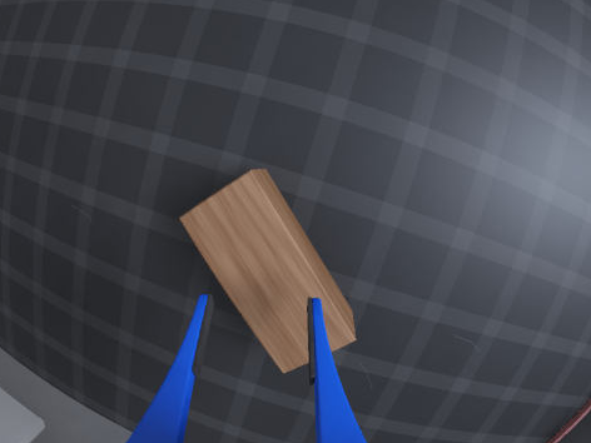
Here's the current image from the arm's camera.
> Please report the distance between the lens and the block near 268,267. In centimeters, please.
14.7 cm from the camera.
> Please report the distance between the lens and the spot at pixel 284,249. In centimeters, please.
14.4 cm from the camera.
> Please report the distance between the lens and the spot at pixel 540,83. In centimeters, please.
15.0 cm from the camera.
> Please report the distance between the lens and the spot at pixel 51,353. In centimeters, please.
21.6 cm from the camera.
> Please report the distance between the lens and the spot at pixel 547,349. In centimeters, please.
17.5 cm from the camera.
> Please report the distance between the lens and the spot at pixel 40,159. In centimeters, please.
18.8 cm from the camera.
